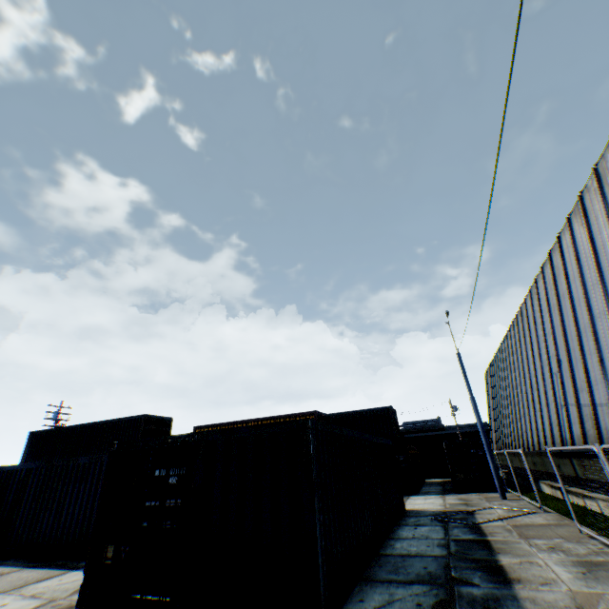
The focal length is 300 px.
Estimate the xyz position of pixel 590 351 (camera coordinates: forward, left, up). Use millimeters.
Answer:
(12133, -11393, -1877)

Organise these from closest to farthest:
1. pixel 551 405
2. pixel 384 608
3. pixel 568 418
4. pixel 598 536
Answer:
1. pixel 384 608
2. pixel 598 536
3. pixel 568 418
4. pixel 551 405

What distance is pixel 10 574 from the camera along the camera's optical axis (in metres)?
8.70

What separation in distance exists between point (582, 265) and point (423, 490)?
17834 millimetres

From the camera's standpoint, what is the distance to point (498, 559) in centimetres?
698

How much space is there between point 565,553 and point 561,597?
2.87 metres

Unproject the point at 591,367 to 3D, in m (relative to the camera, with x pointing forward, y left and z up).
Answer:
(12.09, -11.39, -2.51)

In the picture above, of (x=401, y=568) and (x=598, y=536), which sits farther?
(x=598, y=536)

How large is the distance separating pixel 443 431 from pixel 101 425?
5488cm

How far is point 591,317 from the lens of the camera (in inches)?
471

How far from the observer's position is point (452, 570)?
6.56 m

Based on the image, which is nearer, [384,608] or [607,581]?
[384,608]

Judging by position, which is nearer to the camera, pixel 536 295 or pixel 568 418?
pixel 568 418

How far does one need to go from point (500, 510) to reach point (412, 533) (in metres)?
5.42

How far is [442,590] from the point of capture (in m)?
5.64

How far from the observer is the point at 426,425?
61719mm

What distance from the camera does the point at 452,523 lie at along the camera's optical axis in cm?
1089

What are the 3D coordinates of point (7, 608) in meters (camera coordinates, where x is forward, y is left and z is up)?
(6.29, 6.14, -6.28)

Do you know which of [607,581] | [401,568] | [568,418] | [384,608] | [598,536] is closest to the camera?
[384,608]

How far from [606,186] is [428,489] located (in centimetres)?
2113

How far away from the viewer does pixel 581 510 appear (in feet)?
37.8

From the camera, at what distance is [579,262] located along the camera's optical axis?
42.4ft

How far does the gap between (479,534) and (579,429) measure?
755 cm
